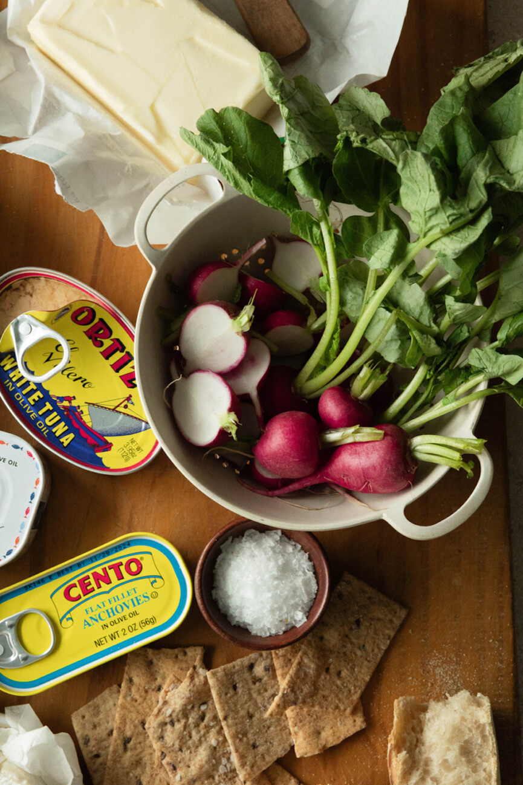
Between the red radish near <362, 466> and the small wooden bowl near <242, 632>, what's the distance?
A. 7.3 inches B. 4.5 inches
B.
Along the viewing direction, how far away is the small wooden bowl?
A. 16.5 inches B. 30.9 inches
A.
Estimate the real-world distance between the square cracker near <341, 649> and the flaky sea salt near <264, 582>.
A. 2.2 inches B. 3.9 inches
A.
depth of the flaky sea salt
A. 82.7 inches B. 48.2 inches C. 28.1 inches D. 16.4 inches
D.
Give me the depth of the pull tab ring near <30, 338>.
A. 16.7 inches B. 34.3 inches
A.
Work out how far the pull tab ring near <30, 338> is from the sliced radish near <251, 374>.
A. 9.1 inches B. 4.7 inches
B.
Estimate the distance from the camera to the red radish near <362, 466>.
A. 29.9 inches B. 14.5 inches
B.
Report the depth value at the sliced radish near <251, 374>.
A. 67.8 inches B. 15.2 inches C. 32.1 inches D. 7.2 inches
B.
